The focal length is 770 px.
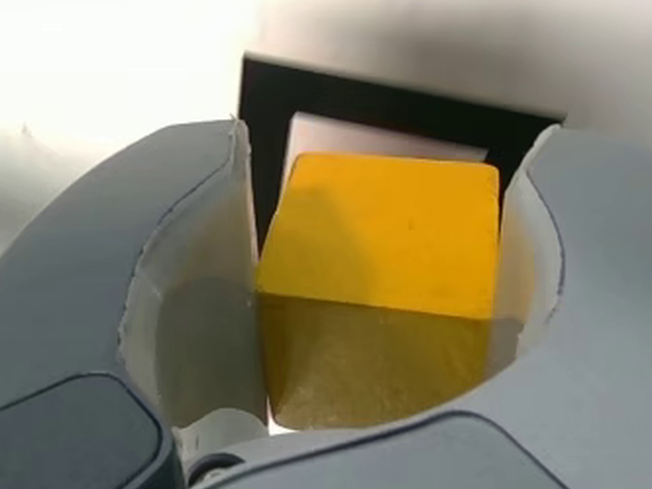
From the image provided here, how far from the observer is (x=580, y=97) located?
225 millimetres

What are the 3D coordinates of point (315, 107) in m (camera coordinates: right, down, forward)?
(-0.004, -0.043, 0.241)

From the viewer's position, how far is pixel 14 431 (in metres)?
0.07

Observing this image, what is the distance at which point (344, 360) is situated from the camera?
126 millimetres

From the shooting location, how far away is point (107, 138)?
0.26 meters

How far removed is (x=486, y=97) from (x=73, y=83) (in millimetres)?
134

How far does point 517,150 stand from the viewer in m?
0.24

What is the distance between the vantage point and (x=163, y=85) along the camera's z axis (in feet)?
0.80

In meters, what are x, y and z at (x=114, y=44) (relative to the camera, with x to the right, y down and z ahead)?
(-0.067, -0.064, 0.236)

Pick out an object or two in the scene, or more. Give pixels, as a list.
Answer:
- yellow cube (378, 289)

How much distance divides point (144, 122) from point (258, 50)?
0.05 metres

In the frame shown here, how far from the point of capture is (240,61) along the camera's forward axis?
234 mm

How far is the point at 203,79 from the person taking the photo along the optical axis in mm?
240
